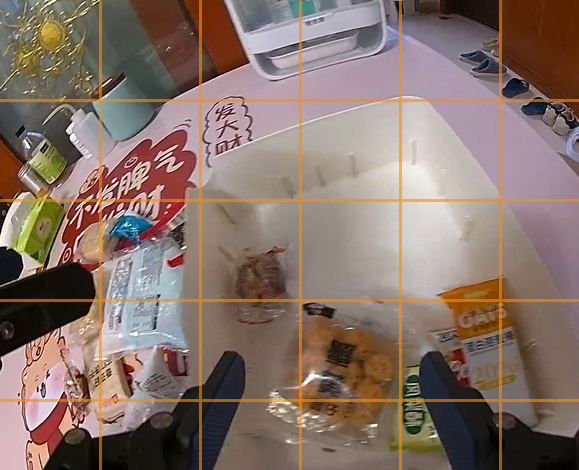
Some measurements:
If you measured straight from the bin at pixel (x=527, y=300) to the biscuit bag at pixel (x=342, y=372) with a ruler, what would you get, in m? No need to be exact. About 0.14 meters
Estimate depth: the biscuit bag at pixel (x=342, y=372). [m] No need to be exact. About 0.19 meters
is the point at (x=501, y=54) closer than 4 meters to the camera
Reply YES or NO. YES
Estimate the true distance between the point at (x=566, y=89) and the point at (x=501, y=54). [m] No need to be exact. About 0.59 meters
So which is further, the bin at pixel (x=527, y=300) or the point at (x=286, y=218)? The point at (x=286, y=218)
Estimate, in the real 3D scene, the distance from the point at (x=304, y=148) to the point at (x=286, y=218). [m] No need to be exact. About 0.08 meters
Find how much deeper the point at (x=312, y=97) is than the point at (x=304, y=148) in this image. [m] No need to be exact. About 0.17 meters
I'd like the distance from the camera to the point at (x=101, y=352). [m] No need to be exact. About 0.30 meters
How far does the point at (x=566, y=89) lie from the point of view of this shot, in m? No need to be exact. About 1.13 meters
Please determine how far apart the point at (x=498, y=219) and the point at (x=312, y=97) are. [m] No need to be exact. About 0.37 meters
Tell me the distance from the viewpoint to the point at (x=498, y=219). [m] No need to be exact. About 0.20 meters
